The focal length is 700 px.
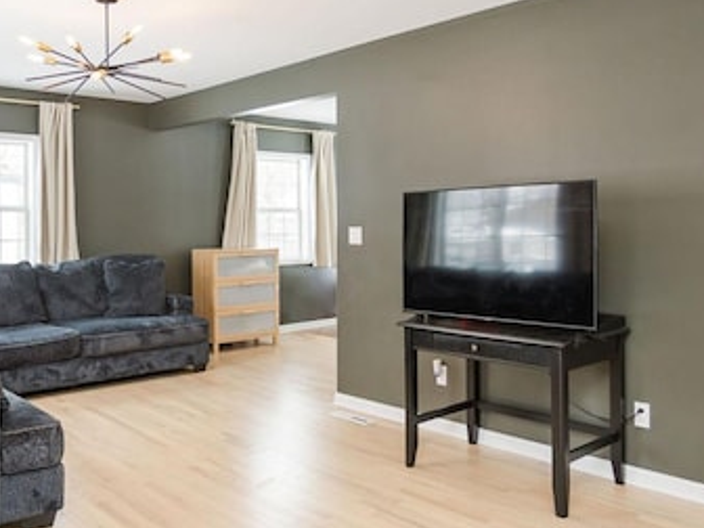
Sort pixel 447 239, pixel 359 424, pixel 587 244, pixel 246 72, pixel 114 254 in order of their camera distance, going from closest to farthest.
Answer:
pixel 587 244, pixel 447 239, pixel 359 424, pixel 246 72, pixel 114 254

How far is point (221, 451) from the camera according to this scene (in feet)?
13.0

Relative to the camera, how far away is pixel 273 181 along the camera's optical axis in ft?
27.3

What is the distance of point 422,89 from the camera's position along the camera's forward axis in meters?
4.42

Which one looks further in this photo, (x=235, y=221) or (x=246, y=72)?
(x=235, y=221)

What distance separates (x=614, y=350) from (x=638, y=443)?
486mm

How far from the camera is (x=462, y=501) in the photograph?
3271mm

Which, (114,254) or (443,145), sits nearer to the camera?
(443,145)

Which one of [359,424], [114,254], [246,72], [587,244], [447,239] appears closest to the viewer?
[587,244]

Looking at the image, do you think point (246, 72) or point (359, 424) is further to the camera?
point (246, 72)

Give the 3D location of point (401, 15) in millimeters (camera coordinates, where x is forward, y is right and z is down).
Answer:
(4134, 290, -1481)

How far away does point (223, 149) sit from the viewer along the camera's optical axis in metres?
7.78

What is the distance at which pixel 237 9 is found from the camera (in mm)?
4006

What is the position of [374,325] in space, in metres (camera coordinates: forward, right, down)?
(4.77, 0.15, 0.42)

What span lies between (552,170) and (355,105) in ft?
5.30

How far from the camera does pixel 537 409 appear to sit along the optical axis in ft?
12.8

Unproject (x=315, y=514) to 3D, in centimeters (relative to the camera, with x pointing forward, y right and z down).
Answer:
(311, -17, 112)

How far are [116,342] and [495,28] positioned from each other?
3665 mm

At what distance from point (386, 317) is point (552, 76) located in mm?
1850

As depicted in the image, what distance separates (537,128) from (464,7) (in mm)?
830

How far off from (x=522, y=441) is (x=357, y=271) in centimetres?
161

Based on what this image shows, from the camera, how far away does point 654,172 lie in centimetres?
341

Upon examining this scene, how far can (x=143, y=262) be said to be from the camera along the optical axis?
20.9ft
